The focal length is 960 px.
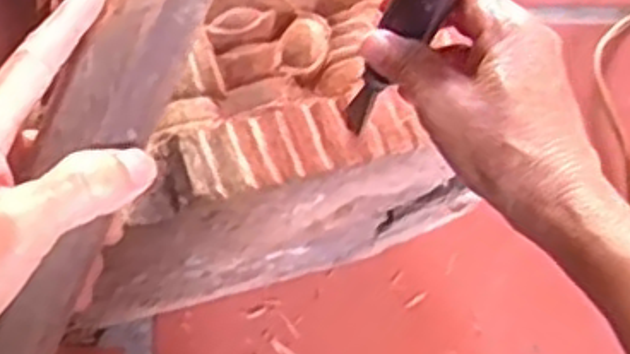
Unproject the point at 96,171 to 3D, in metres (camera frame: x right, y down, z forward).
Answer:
(-0.079, -0.002, 0.342)

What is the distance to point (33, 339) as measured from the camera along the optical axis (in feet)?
1.130

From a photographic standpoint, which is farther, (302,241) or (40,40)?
(302,241)

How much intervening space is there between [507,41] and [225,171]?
0.176m

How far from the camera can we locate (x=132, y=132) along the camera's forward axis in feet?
1.189

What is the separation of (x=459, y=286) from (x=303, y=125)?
0.252 m

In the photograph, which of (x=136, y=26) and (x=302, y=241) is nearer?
(x=136, y=26)

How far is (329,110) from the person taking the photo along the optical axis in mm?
526

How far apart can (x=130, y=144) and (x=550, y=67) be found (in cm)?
17.3

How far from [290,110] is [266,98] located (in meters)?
0.016

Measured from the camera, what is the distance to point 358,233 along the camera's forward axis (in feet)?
2.154

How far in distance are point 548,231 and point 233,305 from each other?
0.370m

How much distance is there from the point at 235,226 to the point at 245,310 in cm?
16.0

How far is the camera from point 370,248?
0.693 m

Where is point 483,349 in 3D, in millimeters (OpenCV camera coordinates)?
(122, 125, 710)

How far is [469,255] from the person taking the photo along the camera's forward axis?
0.730 m

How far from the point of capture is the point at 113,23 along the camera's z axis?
37.2cm

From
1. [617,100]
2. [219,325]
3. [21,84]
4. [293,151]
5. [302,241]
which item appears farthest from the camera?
[617,100]

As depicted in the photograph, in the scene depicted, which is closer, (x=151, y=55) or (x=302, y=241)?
(x=151, y=55)

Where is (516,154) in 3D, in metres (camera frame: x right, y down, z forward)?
(0.079, -0.009, 0.383)

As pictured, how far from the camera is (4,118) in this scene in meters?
0.345

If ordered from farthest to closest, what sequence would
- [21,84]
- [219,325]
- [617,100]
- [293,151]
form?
[617,100], [219,325], [293,151], [21,84]

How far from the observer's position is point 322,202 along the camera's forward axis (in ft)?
1.839
